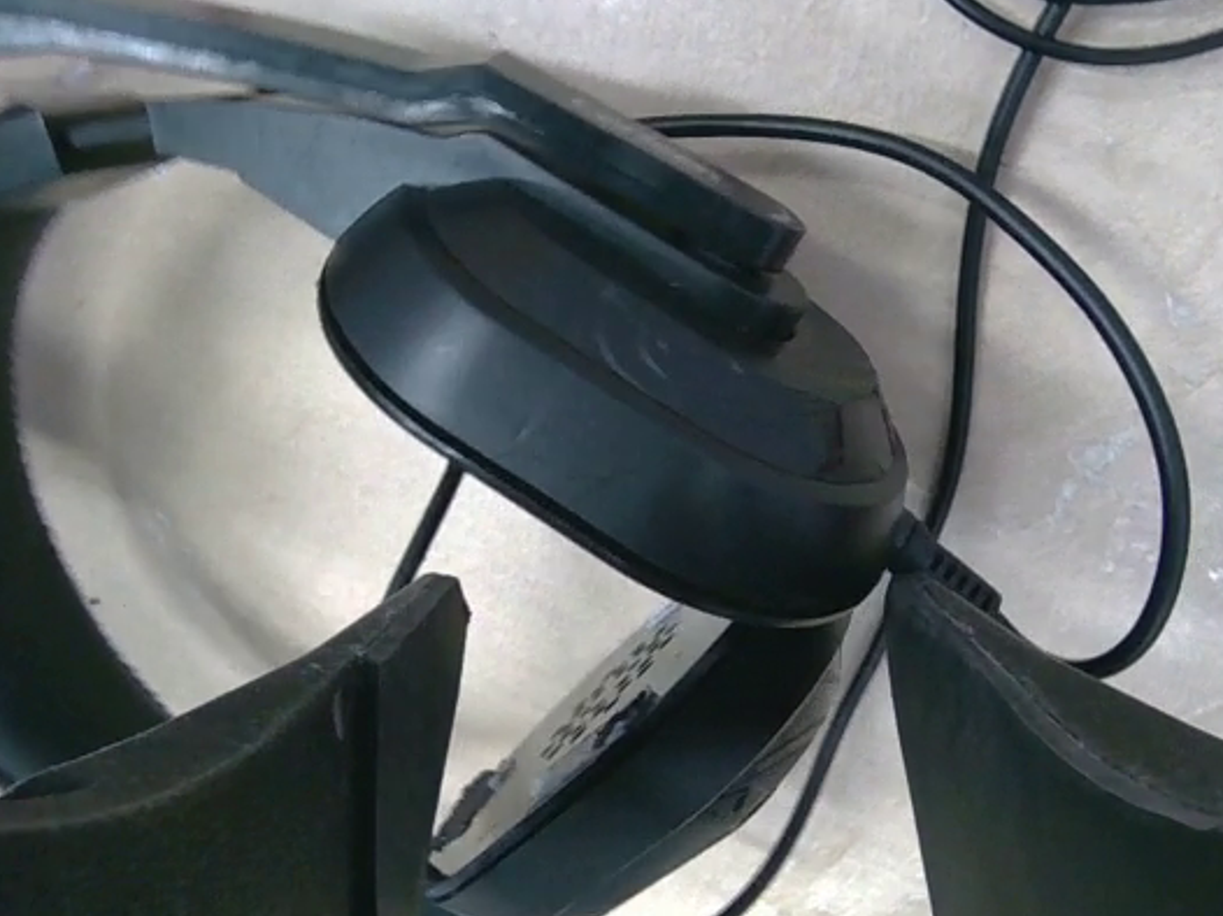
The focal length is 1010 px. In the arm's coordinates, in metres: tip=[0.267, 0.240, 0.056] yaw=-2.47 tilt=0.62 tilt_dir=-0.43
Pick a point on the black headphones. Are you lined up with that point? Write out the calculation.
Black headphones: at (573, 324)
Spot straight below the gripper: (672, 593)
Offset right in the image ≈ -0.006 m
Offset up in the image ≈ 0.043 m
Image right, in the arm's axes = (cos(yaw), sin(yaw)) = (cos(-2.47), sin(-2.47)) = (-0.783, -0.622)
Image up, in the arm's axes = (-sin(yaw), cos(yaw)) = (0.622, -0.783)
Move = offset right × image right + offset up × image up = -0.006 × (-0.783, -0.622) + 0.043 × (0.622, -0.783) = (0.031, -0.030) m
Target = tip + move = (0.267, 0.240) + (0.031, -0.030) = (0.298, 0.210) m
Distance to move = √(0.031² + (-0.030)²) = 0.043 m
Lined up (within 0.02 m)? 0.043 ≥ 0.02, so no
